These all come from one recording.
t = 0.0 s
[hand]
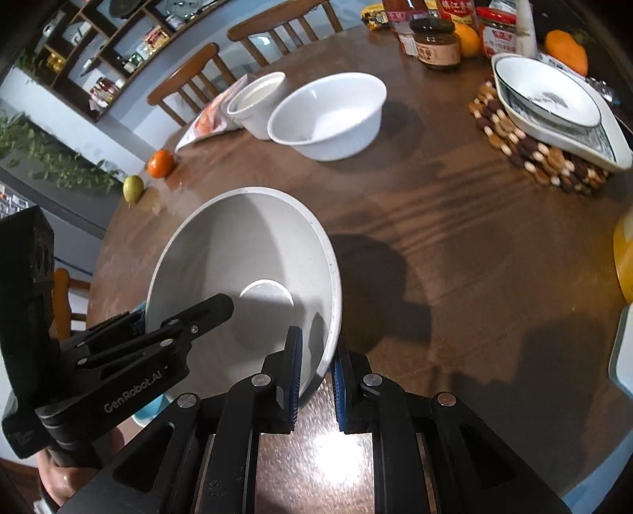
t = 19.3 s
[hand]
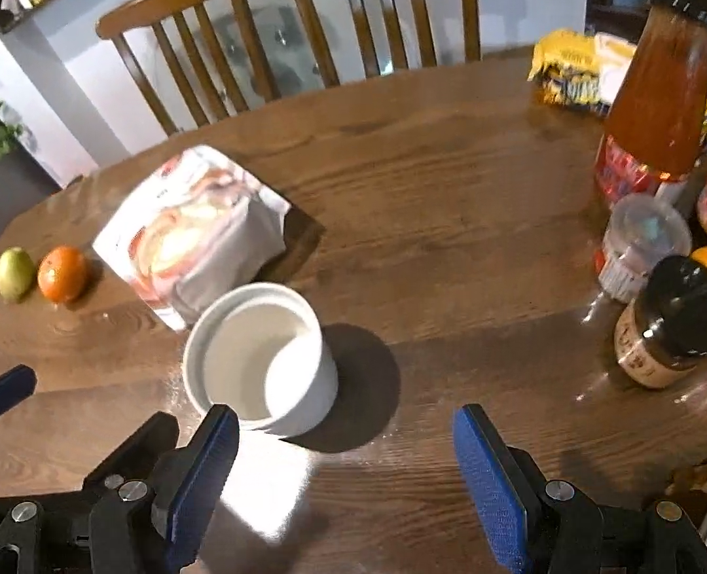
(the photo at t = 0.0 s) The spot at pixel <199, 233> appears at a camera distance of 0.159 m.
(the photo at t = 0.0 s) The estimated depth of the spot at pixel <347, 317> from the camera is 0.165 m.
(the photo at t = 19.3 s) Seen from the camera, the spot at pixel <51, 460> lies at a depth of 0.271 m.
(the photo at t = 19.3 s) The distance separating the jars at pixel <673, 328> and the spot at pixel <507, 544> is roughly 0.155 m.
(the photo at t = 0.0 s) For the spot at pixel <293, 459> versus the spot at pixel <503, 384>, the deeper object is the spot at pixel <293, 459>.
